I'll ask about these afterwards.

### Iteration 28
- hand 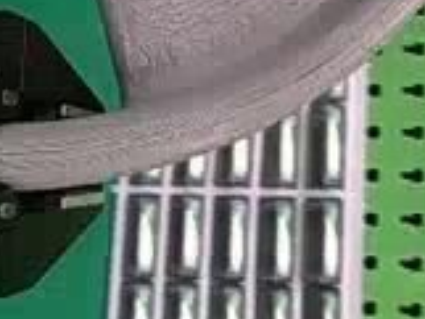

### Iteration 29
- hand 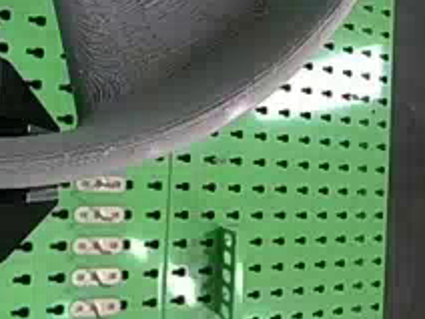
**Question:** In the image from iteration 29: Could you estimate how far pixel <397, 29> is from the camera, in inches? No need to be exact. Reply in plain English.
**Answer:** It's 40 inches away.

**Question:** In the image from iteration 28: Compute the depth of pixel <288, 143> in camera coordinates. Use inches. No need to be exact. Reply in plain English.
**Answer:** Its depth is about 20 inches.

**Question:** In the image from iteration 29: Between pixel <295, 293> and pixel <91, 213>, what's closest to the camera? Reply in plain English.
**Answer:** Pixel <91, 213> is nearer the lens.

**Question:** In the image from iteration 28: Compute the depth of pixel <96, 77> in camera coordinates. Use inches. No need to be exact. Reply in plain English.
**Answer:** The depth is 20 inches.

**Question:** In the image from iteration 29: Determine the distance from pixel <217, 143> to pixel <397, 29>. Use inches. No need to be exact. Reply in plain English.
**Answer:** Around 22 inches, point to point.

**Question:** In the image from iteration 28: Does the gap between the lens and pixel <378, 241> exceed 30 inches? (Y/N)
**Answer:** N.

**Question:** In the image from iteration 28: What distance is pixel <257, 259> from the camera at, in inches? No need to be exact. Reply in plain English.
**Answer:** The depth is 20 inches.

